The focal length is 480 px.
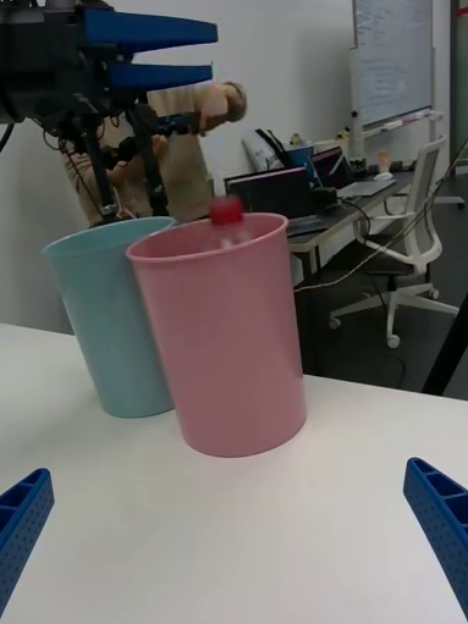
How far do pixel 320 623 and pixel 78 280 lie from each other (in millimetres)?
389

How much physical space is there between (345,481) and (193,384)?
166 mm

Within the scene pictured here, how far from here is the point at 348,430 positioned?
1.609ft

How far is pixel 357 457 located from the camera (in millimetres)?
450

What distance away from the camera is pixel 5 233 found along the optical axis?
1.581m

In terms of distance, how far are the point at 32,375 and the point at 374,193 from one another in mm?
1660

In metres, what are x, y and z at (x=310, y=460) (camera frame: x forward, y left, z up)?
(0.456, -0.074, -0.144)

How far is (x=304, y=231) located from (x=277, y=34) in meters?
1.751

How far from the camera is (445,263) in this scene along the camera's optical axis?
327.9cm

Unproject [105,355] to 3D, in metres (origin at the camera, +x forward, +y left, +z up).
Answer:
(0.553, 0.149, -0.051)

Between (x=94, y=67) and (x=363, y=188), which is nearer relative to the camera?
(x=94, y=67)

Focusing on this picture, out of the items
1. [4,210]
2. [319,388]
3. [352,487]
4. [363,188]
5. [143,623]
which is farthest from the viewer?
[363,188]

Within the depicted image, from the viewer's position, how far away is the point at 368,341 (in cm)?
241.7

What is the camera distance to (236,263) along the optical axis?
40.9 centimetres

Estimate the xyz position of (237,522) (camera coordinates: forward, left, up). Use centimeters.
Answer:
(39.8, -0.3, -17.9)

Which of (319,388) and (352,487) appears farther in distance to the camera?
(319,388)

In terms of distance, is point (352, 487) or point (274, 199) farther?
point (274, 199)

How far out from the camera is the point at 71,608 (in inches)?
13.46

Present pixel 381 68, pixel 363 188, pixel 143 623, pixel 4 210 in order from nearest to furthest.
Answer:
pixel 143 623 < pixel 4 210 < pixel 363 188 < pixel 381 68

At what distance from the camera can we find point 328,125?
3265 millimetres

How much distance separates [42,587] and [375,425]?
34.2 centimetres

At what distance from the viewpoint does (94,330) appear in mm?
540

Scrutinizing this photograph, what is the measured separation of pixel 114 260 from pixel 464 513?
0.437 meters
